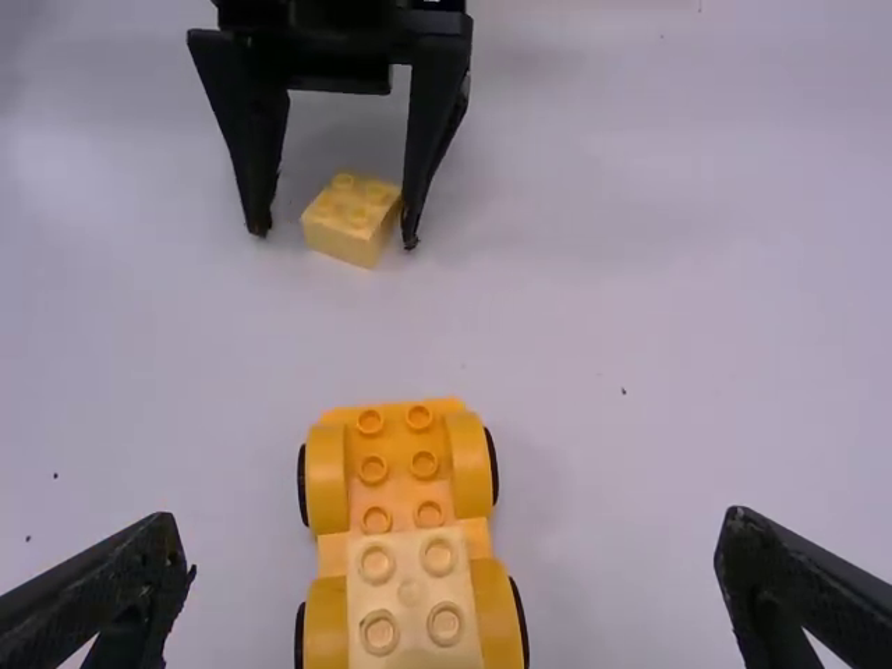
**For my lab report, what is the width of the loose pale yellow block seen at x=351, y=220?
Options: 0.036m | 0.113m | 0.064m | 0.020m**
0.036m

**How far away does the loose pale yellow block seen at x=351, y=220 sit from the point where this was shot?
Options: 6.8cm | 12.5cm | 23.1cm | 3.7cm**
23.1cm

